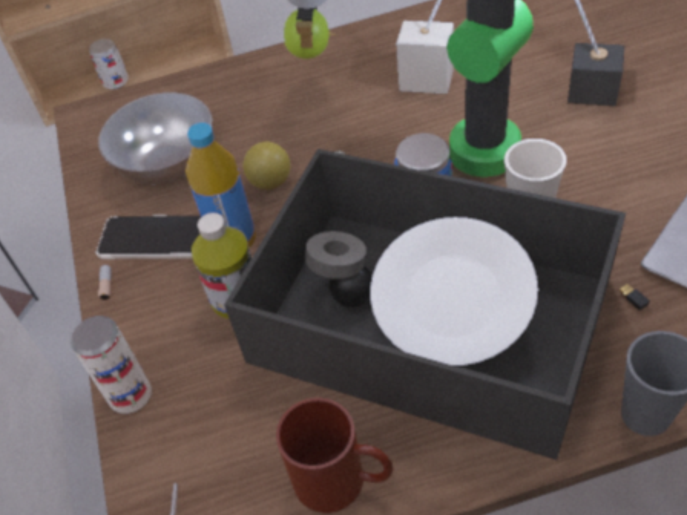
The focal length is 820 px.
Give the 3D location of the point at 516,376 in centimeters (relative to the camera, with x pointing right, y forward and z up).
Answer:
(19.8, 93.6, -13.7)

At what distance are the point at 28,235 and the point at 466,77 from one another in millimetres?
1525

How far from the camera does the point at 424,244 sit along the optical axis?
967mm

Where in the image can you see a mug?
(321, 443)

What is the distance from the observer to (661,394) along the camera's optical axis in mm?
791

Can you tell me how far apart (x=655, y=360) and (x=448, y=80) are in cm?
57.7

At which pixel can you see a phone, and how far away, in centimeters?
(149,236), 113.2 centimeters

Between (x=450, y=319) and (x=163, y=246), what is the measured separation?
42.5cm

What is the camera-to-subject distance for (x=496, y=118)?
1094 mm

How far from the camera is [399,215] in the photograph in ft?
3.511

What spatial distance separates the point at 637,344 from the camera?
0.831 m

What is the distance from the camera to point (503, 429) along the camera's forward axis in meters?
0.863

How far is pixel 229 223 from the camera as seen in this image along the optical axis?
1.057 m

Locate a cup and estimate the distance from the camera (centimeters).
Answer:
(661,371), 87.0 centimeters

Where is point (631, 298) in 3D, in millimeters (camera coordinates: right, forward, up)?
(343, 981, -49)

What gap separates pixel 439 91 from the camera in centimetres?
126.7
